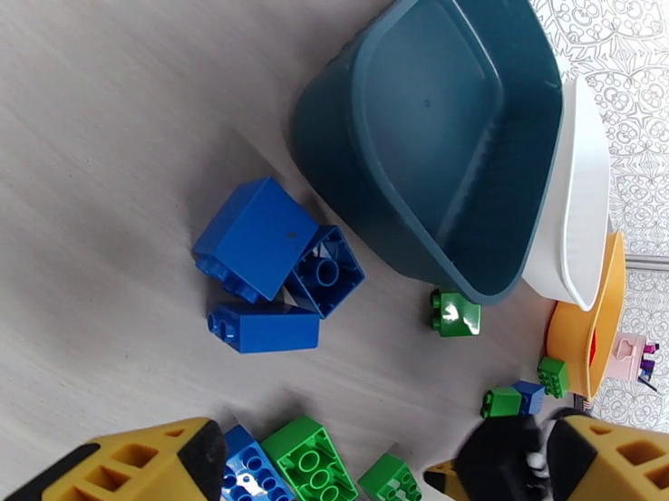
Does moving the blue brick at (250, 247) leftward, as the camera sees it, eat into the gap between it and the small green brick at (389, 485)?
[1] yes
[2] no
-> [2] no
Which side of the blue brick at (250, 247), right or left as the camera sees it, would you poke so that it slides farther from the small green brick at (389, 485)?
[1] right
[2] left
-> [1] right
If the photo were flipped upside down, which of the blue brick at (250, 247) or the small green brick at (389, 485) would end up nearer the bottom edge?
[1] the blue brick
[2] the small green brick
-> [1] the blue brick
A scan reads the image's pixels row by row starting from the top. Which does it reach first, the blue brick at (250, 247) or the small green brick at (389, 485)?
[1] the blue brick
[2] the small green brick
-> [1] the blue brick
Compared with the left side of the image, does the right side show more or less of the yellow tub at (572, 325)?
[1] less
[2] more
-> [2] more
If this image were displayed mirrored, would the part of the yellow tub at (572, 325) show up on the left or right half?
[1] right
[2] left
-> [2] left
